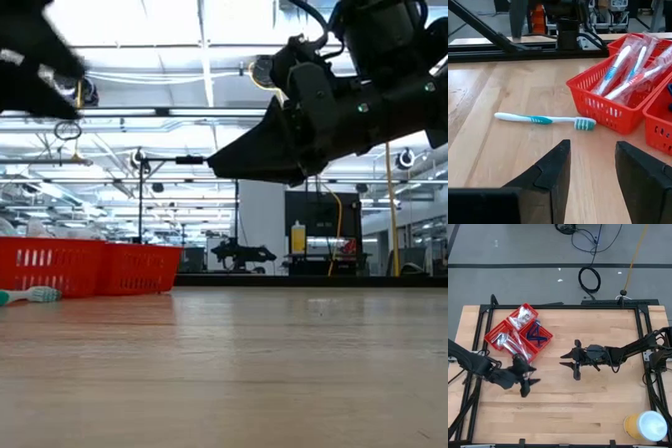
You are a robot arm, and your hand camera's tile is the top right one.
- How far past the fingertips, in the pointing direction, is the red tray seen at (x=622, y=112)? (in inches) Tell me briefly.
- The approach depth from the fingertips to the red tray seen at (x=622, y=112) is about 5.7in.
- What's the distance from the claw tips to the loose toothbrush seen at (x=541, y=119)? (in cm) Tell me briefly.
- The loose toothbrush seen at (x=541, y=119) is located 20.2cm from the end effector's fingertips.
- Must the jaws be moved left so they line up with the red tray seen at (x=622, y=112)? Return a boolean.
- false
